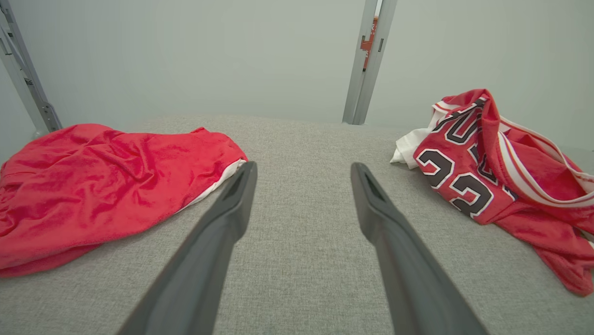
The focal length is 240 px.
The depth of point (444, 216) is 26.1 centimetres.
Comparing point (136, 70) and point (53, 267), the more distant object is point (136, 70).
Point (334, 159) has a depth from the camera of 33.5 centimetres.
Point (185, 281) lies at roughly 6.1 centimetres from the camera.
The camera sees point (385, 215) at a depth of 7.6 centimetres.
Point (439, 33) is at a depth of 62.1 centimetres.
